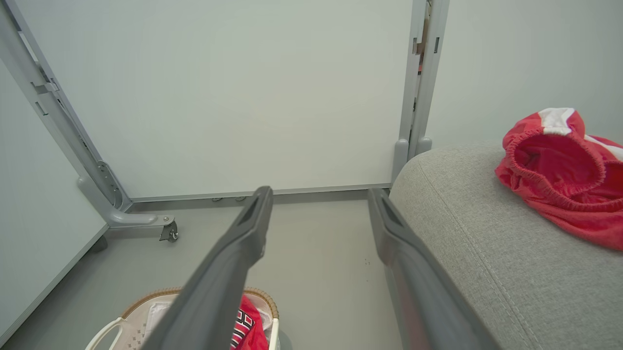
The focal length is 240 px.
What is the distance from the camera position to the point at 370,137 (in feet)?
2.335

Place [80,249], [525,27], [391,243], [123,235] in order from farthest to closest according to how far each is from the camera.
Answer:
[123,235] > [80,249] > [525,27] > [391,243]

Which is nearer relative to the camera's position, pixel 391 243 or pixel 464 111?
pixel 391 243

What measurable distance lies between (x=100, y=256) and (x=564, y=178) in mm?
1112

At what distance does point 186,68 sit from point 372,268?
709 mm

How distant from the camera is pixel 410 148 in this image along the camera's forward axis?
2.385 ft

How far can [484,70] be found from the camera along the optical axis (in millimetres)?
605

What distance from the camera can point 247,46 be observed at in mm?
589

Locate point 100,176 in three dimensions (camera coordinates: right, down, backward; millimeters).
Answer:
(-699, 7, -776)

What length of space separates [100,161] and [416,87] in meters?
1.007

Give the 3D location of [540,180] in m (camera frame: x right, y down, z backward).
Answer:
(0.244, 0.006, -0.246)

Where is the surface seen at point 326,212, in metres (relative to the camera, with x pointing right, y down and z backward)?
(0.055, 0.130, -0.811)

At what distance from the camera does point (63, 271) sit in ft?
1.986

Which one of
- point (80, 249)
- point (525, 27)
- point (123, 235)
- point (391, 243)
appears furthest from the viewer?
point (123, 235)

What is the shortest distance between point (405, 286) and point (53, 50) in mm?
946

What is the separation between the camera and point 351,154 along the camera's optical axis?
743 mm

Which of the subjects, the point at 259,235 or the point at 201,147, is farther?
the point at 201,147

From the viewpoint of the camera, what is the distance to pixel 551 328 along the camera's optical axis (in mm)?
185

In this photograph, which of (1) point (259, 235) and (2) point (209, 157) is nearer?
(1) point (259, 235)

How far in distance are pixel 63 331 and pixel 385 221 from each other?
0.879 metres

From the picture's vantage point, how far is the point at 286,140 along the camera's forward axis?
0.723 meters

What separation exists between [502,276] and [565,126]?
0.171m

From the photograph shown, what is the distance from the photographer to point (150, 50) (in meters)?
0.595
